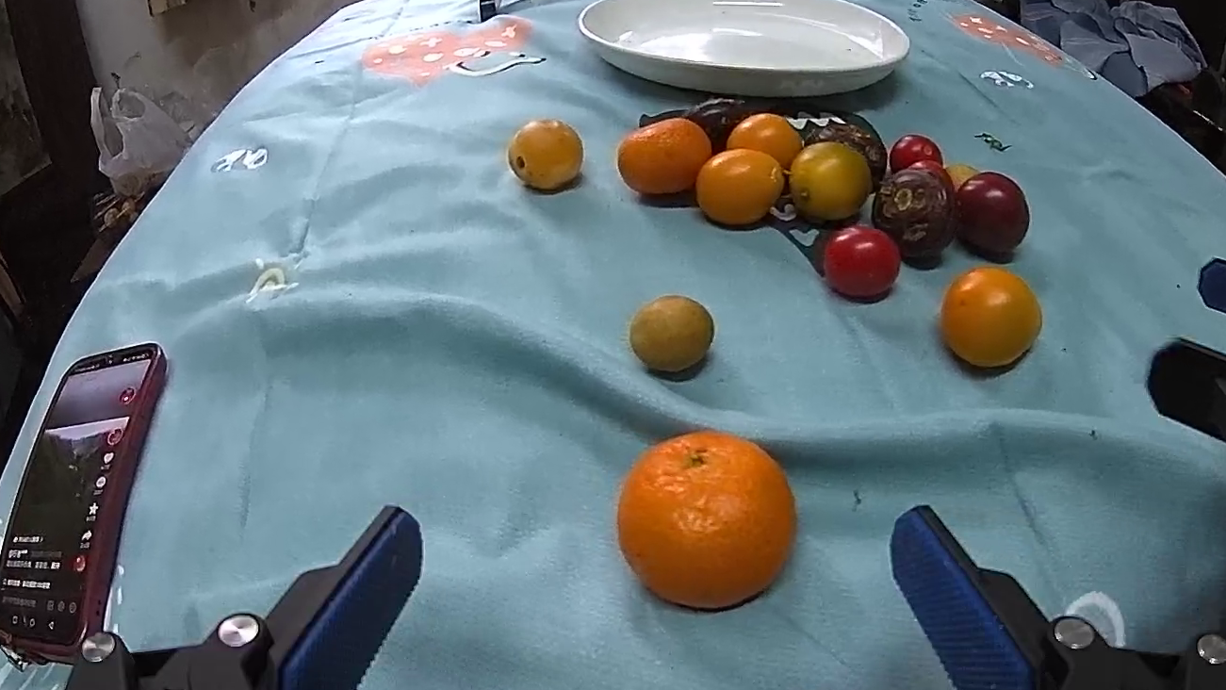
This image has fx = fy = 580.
> Before the grasp: does the mandarin seen at (706, 518) fit within a 0.02 metres grip aperture? Return JSON.
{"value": false}
> If you measured from the camera, would the table seen at (428, 238) or the mandarin seen at (706, 518) be closer? Return JSON.
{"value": "mandarin"}
> distance camera the white dish seen at (742, 39)
(in meters) Return JSON.
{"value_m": 0.433}
